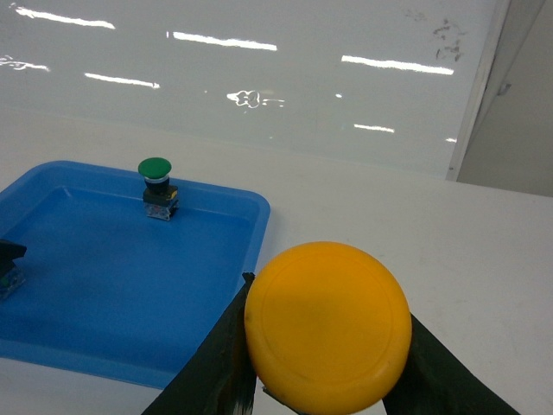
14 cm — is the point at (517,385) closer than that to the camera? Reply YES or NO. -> NO
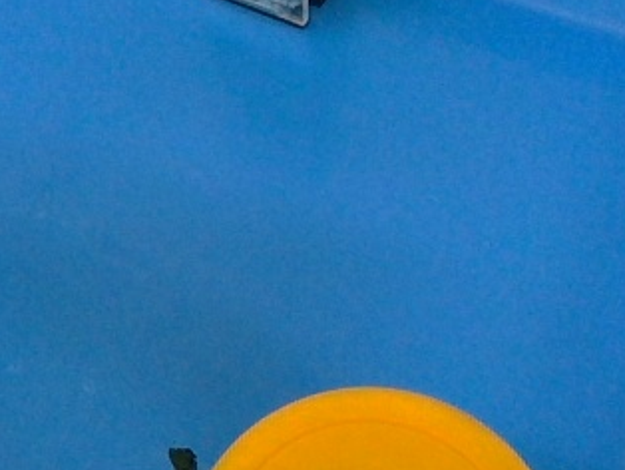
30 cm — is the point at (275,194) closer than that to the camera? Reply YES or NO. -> YES
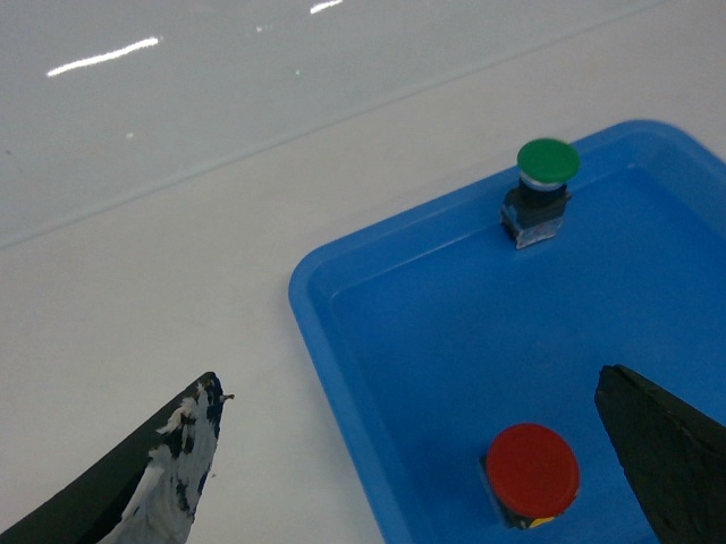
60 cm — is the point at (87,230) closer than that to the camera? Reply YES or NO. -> YES
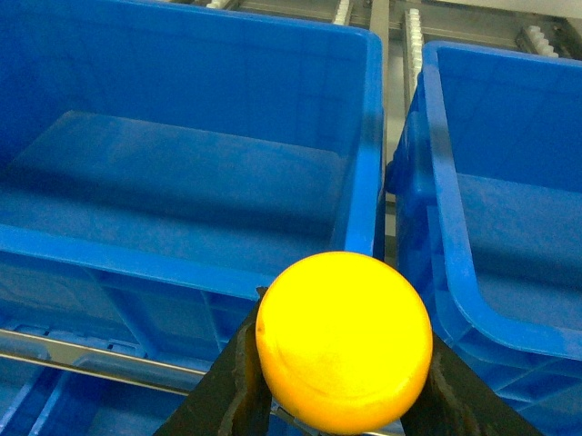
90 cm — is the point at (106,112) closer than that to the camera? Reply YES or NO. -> YES
